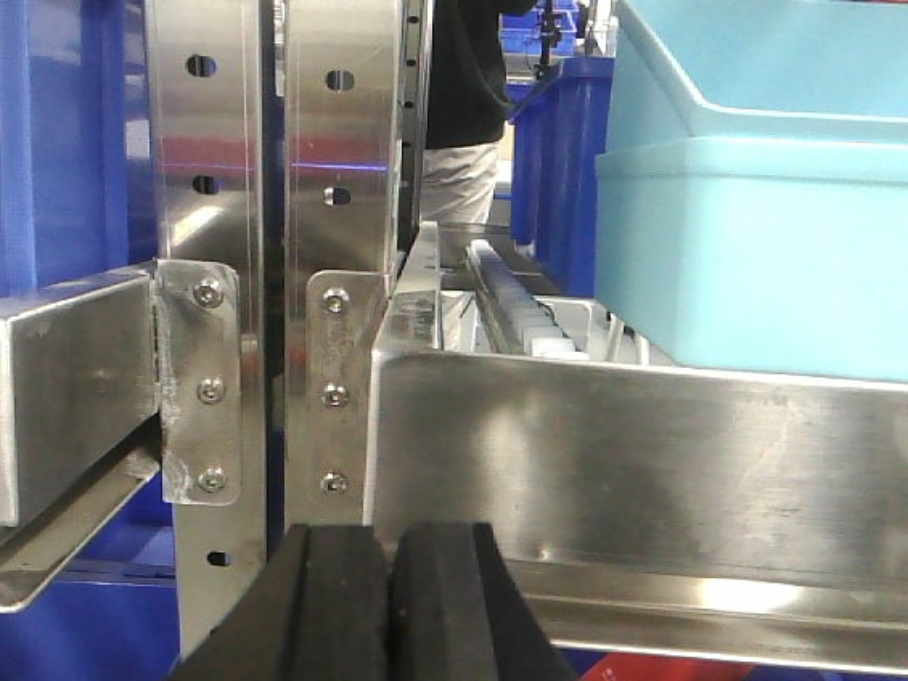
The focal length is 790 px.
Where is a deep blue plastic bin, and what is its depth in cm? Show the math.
Location: (560, 121)
Endpoints: (547, 272), (566, 59)
Apparent size = sqrt((566 - 547)^2 + (272 - 59)^2) = 214 px
True size ≈ 19.0 cm
Depth = focal length * true size / apparent size = 790 * 19.0 / 214 = 70.1 cm
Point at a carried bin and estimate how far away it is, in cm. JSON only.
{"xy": [752, 236], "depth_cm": 31.3}
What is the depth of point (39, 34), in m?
0.299
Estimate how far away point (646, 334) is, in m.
0.360
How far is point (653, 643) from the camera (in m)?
0.267
